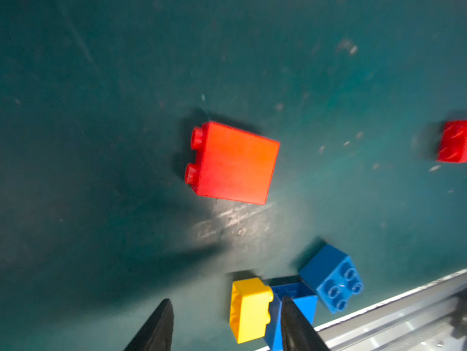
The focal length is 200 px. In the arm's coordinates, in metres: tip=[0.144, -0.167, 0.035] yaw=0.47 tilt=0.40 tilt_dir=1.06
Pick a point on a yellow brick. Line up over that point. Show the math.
Yellow brick: at (252, 294)
Where the gripper would land: (210, 265)
Error right in the image ≈ 0.023 m
Error up in the image ≈ -0.016 m
Image right, in the arm's axes = (cos(yaw), sin(yaw)) = (cos(0.47), sin(0.47)) = (0.892, 0.453)
Image up, in the arm's axes = (-sin(yaw), cos(yaw)) = (-0.453, 0.892)
Move = error right × image right + error up × image up = 0.023 × (0.892, 0.453) + (-0.016) × (-0.453, 0.892) = (0.028, -0.004) m
Goal = tip + move = (0.144, -0.167) + (0.028, -0.004) = (0.172, -0.171) m
Distance to move = √(0.028² + (-0.004)²) = 0.028 m
Lined up to begin with (within 0.02 m)? 0.028 ≥ 0.02, so no
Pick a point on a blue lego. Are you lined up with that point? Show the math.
Blue lego: at (329, 273)
Where the gripper would land: (210, 265)
Error right in the image ≈ 0.080 m
Error up in the image ≈ -0.014 m
Image right, in the arm's axes = (cos(yaw), sin(yaw)) = (cos(0.47), sin(0.47)) = (0.892, 0.453)
Image up, in the arm's axes = (-sin(yaw), cos(yaw)) = (-0.453, 0.892)
Move = error right × image right + error up × image up = 0.080 × (0.892, 0.453) + (-0.014) × (-0.453, 0.892) = (0.078, 0.024) m
Goal = tip + move = (0.144, -0.167) + (0.078, 0.024) = (0.222, -0.143) m
Distance to move = √(0.078² + 0.024²) = 0.082 m
Lined up (within 0.02 m)? 0.082 ≥ 0.02, so no
